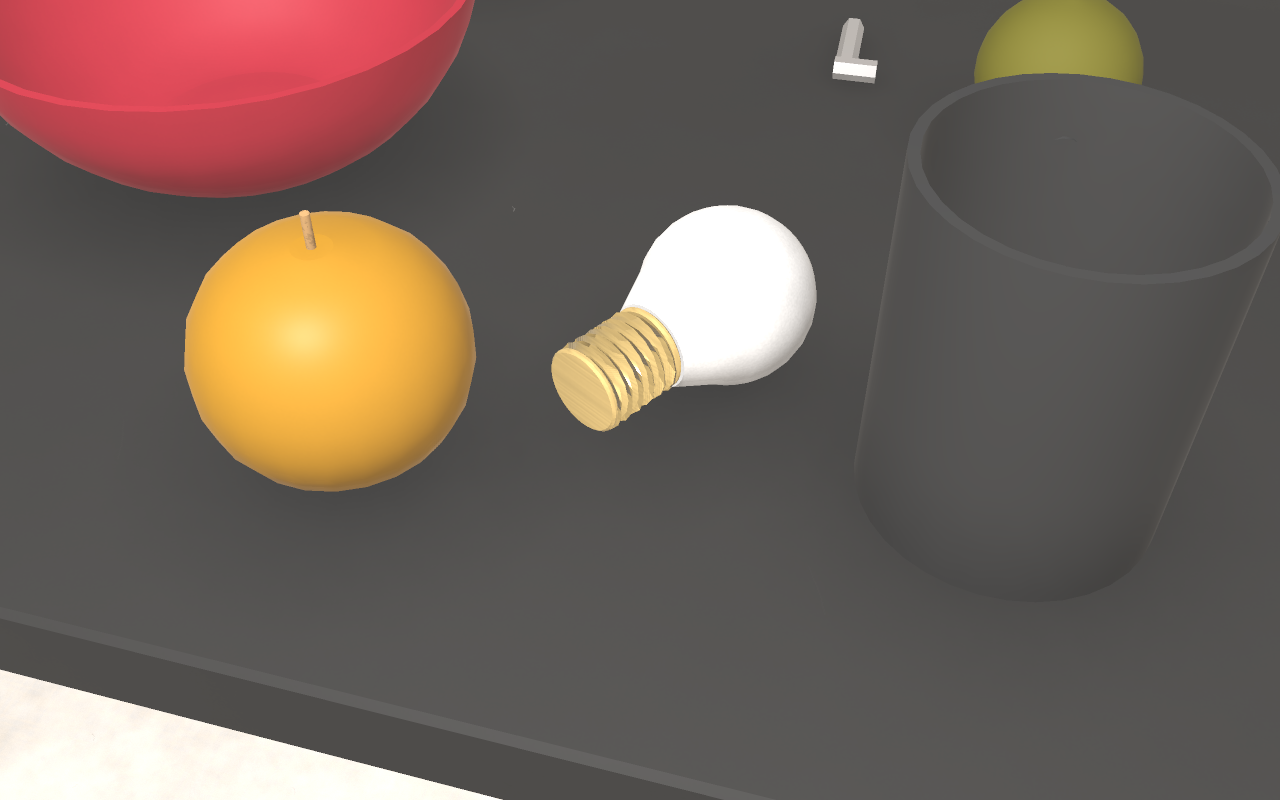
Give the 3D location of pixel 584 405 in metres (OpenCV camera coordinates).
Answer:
(-0.015, 0.001, 0.355)

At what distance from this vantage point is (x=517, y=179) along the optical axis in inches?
18.44

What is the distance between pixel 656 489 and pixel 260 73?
0.260 metres

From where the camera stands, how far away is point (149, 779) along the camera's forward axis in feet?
3.844

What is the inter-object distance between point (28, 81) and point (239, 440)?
0.213 m

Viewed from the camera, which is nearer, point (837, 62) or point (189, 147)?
point (189, 147)

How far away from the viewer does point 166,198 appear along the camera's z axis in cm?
45.9

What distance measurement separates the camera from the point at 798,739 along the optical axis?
1.006ft

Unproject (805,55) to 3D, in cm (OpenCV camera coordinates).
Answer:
(6.6, -13.8, 53.2)

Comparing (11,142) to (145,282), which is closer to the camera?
(145,282)

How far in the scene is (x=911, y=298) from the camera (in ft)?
0.989

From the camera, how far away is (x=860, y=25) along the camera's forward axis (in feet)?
1.760

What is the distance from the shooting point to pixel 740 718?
12.23 inches

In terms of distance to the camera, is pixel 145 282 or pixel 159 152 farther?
pixel 145 282

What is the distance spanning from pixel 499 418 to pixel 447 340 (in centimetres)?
5.3

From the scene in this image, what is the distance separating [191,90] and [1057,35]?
315mm

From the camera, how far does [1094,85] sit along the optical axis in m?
0.320
